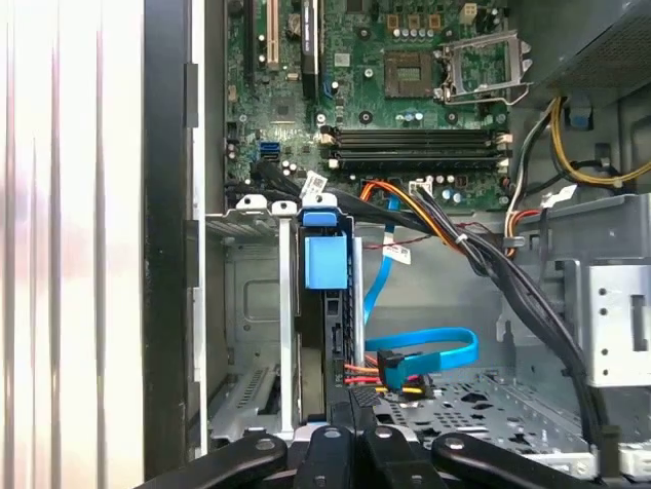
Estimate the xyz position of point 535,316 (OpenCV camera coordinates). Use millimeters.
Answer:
(125, 43, 241)

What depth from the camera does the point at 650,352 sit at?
202 millimetres

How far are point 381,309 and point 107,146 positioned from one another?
28.6 centimetres

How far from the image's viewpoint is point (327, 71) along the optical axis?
0.353 m

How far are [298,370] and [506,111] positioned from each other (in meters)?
0.288

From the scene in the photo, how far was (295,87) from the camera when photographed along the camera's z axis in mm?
352

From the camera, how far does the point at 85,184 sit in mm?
361

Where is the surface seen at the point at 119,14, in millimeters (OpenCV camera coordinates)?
(-189, -211, 372)

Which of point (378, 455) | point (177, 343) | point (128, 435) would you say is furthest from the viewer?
point (128, 435)

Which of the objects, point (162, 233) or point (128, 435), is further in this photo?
point (128, 435)

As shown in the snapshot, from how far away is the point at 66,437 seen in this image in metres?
0.347

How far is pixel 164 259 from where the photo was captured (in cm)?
18.6

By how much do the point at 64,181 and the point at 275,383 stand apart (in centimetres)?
26.0

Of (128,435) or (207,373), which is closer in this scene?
(207,373)

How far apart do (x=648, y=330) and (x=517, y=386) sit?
0.152m

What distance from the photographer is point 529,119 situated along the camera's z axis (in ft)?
1.196

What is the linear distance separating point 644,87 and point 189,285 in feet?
1.253

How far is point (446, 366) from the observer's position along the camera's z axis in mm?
170

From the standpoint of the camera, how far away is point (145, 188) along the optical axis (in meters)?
0.187

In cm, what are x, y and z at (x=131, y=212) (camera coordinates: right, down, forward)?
(-17.2, -2.9, 36.0)

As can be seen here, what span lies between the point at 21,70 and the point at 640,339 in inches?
19.99

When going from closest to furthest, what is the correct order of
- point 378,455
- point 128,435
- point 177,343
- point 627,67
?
1. point 378,455
2. point 177,343
3. point 627,67
4. point 128,435

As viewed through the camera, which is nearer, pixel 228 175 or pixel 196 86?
pixel 196 86
